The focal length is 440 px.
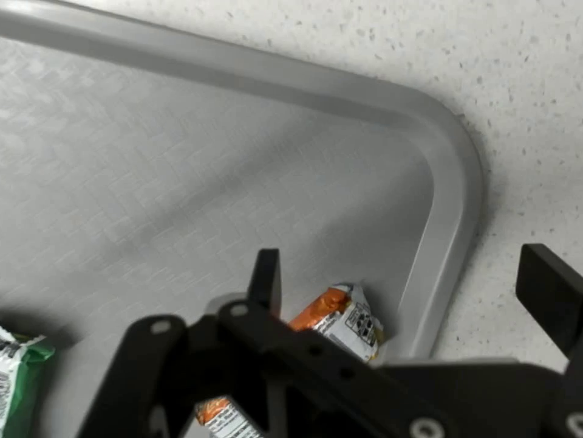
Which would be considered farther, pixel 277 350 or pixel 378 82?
pixel 378 82

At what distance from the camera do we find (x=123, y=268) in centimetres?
24.1

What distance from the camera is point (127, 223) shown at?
0.23 m

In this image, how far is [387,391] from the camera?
0.250ft

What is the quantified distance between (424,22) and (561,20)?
6.8 cm

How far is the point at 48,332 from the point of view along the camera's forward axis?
25.2 cm

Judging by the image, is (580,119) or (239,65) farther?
(580,119)

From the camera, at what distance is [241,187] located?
0.750 ft

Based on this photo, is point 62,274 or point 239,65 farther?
point 62,274

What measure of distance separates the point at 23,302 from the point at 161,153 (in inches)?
4.43

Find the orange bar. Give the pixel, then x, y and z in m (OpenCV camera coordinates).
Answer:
[343, 319], at (0.027, 0.051, 0.227)

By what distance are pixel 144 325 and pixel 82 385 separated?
0.19 m

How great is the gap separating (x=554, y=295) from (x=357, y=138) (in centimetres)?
12.1

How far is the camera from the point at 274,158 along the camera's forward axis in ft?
0.73

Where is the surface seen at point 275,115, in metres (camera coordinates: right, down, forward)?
(-0.008, -0.051, 0.217)

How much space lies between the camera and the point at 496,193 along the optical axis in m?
0.23

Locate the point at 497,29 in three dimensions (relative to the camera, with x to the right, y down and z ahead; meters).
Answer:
(0.099, -0.091, 0.207)

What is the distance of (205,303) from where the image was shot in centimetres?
24.9
